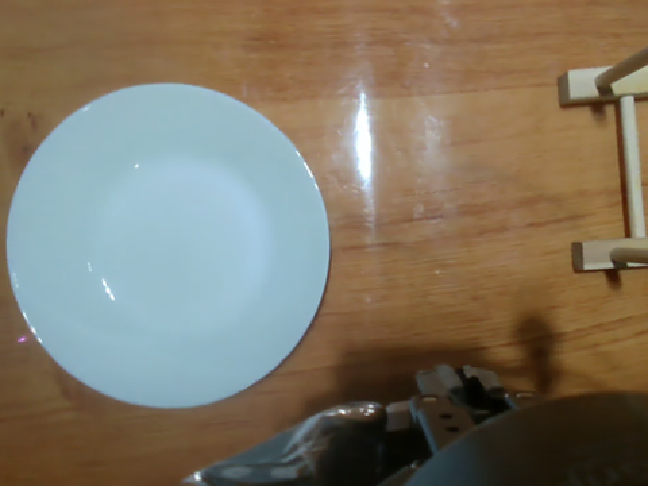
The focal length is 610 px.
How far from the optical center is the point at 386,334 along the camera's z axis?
0.420 meters

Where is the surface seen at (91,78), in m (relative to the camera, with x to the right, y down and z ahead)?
(-0.159, -0.112, 0.429)

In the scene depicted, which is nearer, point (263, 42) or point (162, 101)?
point (162, 101)

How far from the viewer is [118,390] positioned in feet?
1.345

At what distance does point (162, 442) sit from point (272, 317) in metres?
0.119

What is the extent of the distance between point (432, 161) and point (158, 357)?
22.8 centimetres

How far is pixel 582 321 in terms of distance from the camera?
41.2 centimetres

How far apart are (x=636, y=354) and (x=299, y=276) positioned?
0.236 m

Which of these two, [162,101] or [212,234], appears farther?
[212,234]

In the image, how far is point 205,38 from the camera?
0.424 m

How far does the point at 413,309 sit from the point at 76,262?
8.98 inches

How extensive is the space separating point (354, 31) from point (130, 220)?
199 mm

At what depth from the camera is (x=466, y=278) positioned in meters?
0.416

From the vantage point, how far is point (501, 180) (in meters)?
0.413

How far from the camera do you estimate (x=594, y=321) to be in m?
0.411

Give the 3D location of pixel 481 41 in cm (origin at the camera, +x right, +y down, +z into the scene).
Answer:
(10.7, -13.7, 41.2)

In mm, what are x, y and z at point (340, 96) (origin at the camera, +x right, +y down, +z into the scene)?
(12, -100, 419)

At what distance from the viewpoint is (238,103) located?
0.388 meters

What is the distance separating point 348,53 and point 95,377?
275 mm

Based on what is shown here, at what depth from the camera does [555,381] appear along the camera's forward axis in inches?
16.28

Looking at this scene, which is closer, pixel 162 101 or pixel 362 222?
pixel 162 101
